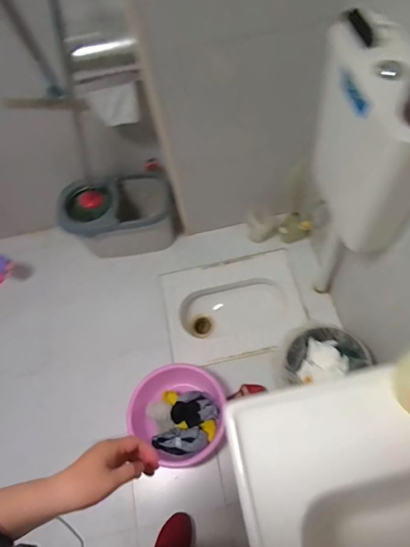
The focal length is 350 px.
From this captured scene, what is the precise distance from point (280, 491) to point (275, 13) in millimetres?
1513

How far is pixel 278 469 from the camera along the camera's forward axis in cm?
40.9

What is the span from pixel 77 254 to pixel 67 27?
2.625ft

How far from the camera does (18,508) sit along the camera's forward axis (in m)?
0.356

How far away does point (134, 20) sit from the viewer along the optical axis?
3.064 ft

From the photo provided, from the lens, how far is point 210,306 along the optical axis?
1539 mm

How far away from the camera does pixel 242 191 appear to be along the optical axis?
1.913m

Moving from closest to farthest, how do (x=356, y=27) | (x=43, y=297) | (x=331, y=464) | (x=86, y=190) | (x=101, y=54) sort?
(x=331, y=464) → (x=356, y=27) → (x=101, y=54) → (x=86, y=190) → (x=43, y=297)

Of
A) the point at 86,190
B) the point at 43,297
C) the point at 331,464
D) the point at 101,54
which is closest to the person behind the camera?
the point at 331,464

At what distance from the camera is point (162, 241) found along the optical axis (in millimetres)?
1578

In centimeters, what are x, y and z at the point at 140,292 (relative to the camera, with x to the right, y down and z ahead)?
(-30.7, 10.1, 170.3)

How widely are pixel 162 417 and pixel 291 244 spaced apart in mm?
872

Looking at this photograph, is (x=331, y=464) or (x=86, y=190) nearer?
(x=331, y=464)

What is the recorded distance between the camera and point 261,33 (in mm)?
1349

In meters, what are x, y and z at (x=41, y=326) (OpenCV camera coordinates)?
(-0.759, 0.254, 1.664)

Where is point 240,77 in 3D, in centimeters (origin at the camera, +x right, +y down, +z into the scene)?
(14.3, -76.1, 143.6)

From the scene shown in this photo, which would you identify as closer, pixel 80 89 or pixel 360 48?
pixel 360 48

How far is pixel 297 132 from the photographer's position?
5.924ft

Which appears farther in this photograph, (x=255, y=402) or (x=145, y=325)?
(x=145, y=325)

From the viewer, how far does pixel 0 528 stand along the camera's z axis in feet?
1.142

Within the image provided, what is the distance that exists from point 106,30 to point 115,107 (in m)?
0.199

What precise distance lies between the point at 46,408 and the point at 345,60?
68.35 inches

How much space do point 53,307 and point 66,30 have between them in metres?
1.086
